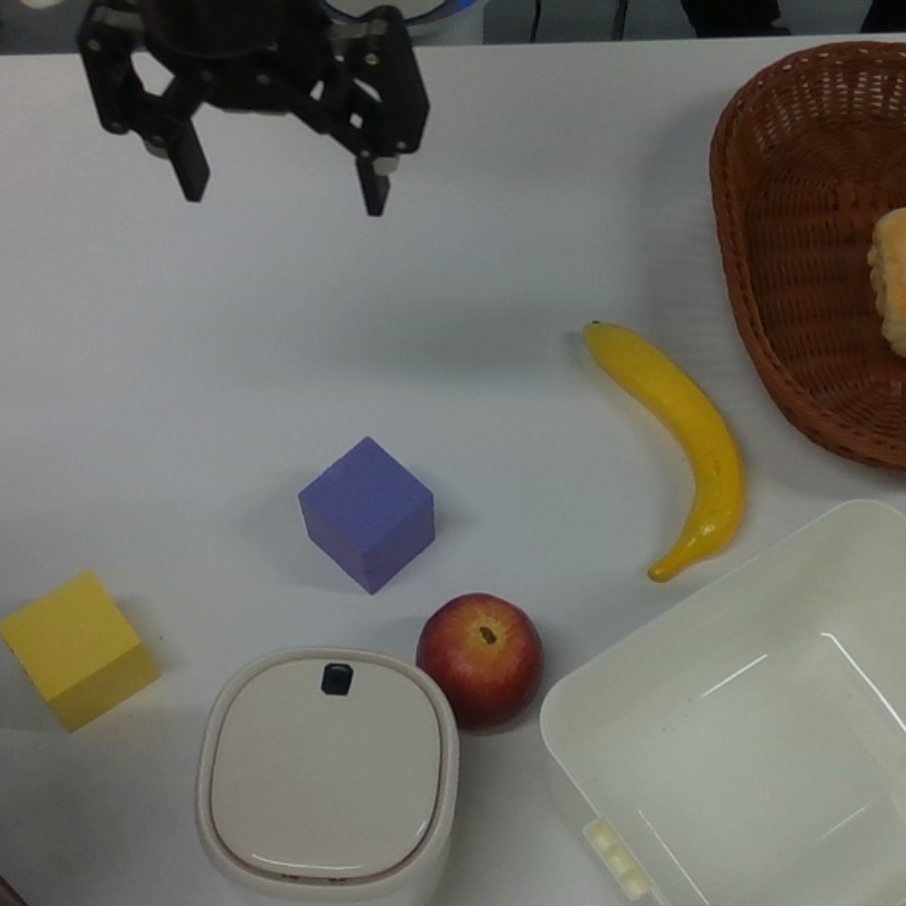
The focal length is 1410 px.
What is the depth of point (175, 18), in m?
0.555
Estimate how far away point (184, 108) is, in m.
0.625
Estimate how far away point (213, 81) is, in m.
0.605
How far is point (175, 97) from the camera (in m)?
0.621
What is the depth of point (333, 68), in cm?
62.9
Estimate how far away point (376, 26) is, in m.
0.589
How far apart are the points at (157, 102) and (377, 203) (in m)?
0.110
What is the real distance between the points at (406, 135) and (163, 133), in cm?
11.6
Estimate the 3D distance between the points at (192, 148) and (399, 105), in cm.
12.6
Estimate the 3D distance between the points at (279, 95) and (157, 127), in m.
0.073
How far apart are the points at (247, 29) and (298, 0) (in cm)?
2.5
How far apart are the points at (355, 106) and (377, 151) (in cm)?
2.4
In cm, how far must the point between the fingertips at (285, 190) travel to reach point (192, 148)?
4.8
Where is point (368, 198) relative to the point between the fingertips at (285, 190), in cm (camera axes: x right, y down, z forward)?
4.2, 1.0, -2.3
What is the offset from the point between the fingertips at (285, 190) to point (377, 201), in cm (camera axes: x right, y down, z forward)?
4.6, 1.0, -1.6
